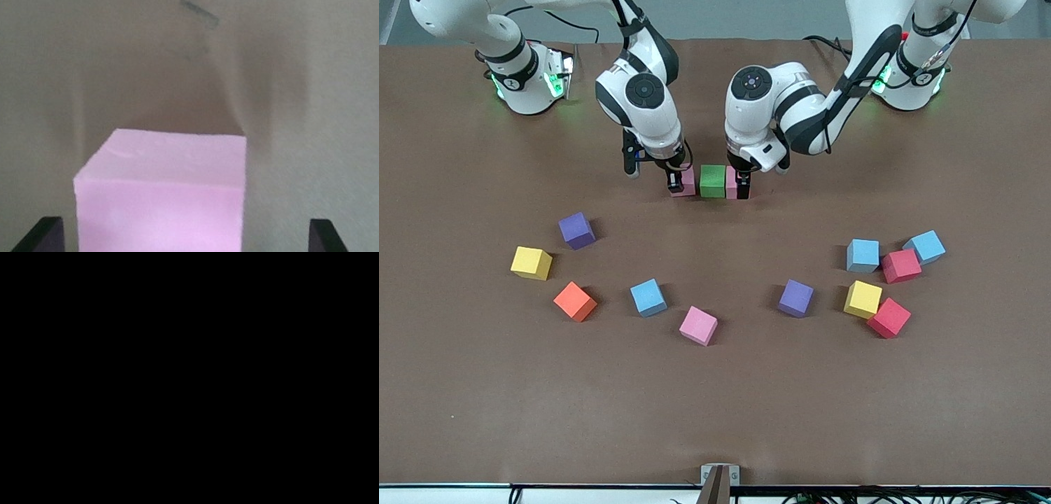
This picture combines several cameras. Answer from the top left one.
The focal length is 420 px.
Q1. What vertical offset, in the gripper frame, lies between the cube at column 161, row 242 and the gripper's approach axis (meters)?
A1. 0.009 m up.

